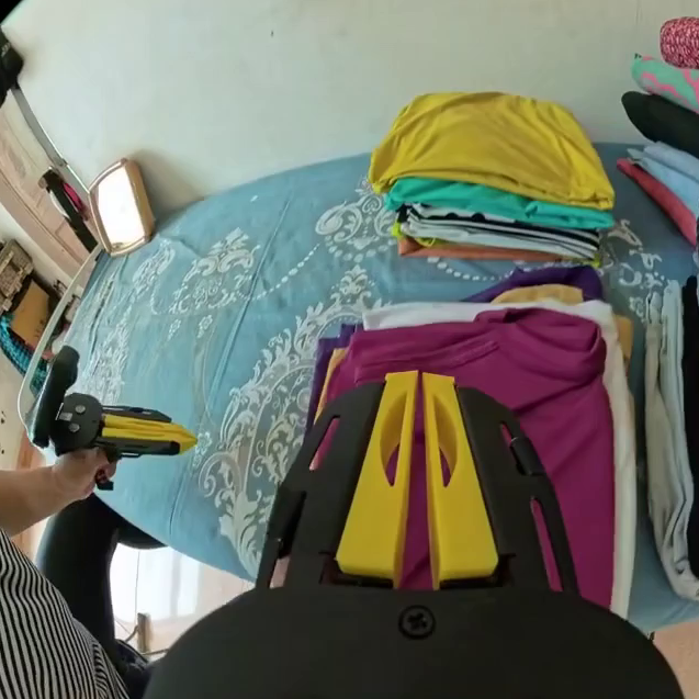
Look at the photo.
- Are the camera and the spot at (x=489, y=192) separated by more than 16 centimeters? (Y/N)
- Y
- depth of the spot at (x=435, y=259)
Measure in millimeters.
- 524 millimeters
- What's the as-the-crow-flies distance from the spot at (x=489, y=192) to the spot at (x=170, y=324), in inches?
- 29.9 inches
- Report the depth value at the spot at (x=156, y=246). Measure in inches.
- 43.3 inches
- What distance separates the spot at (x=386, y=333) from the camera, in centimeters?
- 37.8 centimeters
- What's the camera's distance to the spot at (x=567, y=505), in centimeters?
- 20.2 centimeters
